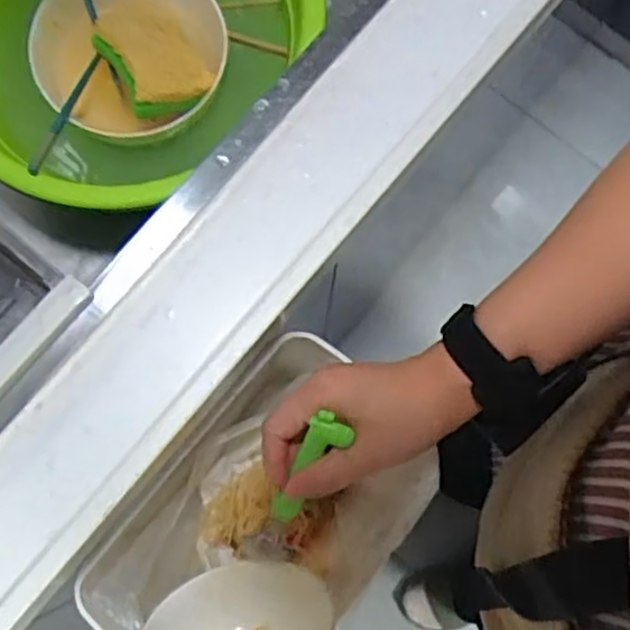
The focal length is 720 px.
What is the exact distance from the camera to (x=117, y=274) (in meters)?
0.454

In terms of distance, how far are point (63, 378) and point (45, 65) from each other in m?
0.304

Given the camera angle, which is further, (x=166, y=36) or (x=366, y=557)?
(x=166, y=36)

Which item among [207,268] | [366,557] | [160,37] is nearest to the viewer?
[207,268]

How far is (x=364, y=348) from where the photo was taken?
1.268 m

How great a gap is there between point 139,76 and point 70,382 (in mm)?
269

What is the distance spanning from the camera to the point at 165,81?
1.911 ft

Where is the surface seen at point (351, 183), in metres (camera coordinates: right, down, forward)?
(0.023, -0.085, 0.472)

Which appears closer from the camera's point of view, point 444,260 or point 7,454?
point 7,454

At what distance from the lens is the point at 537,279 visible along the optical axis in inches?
14.70

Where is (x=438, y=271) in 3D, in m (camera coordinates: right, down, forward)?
(0.222, -0.077, 1.305)

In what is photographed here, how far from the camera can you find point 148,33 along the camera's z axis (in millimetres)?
604

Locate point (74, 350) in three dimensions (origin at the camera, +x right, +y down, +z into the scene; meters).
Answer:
(-0.148, 0.022, 0.444)

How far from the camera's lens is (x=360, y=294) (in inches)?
49.68

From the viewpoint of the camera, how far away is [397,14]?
0.489 metres

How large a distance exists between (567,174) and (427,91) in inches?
38.81

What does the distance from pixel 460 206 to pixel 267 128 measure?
2.888ft

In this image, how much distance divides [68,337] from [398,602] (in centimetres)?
89.0

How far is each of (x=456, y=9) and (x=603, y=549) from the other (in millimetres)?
356

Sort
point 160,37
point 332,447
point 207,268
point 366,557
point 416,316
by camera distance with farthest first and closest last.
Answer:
point 416,316, point 160,37, point 366,557, point 207,268, point 332,447

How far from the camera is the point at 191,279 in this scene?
45.9cm

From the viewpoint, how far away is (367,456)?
1.318 feet

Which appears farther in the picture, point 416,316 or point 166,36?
point 416,316
